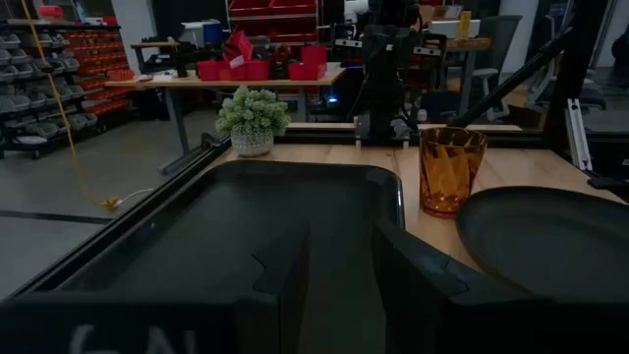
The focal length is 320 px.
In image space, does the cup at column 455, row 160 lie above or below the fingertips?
In the image, the cup at column 455, row 160 is above the fingertips.
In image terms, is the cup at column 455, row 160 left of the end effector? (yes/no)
no
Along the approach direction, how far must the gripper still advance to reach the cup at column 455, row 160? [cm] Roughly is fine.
About 30 cm along the axis.
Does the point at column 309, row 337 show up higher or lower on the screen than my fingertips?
The point at column 309, row 337 is lower in the photo.
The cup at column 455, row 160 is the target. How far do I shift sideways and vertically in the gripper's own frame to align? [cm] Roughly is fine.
Move the gripper 17 cm right and 6 cm down.
